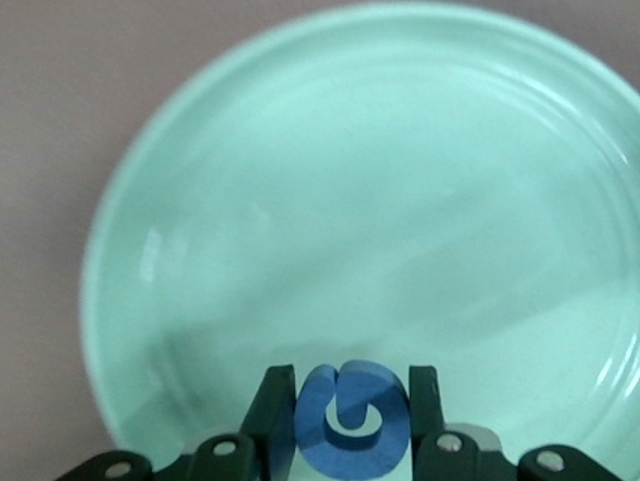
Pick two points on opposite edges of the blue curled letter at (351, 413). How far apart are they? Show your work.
Physical size: about 2.9 cm
Edge pixels: (351, 361), (351, 480)
Size in pixels = 480 - 361 = 119 px
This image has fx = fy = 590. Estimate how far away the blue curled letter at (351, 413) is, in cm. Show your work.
Distance = focal length * physical size / size in pixels = 590 * 2.9 / 119 = 14.4 cm
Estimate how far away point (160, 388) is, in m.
0.19
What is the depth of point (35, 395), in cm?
20.8
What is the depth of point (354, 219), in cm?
19.5
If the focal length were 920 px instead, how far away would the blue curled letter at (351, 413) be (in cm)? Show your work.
Distance = focal length * physical size / size in pixels = 920 * 2.9 / 119 = 22.4 cm
